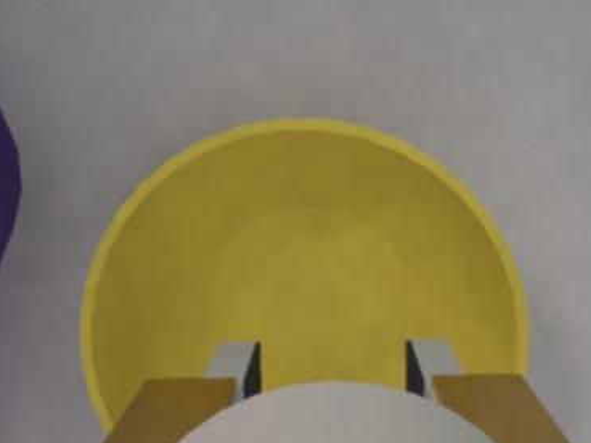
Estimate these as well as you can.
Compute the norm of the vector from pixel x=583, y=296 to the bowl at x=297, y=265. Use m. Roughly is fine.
0.09 meters
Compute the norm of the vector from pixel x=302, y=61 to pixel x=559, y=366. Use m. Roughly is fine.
0.13 meters
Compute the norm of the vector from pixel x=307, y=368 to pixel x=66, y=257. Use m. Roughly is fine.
0.09 meters
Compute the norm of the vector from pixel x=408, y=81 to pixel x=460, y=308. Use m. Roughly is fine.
0.07 meters
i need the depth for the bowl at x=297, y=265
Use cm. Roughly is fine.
20 centimeters
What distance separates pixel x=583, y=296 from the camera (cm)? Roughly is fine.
20 centimeters
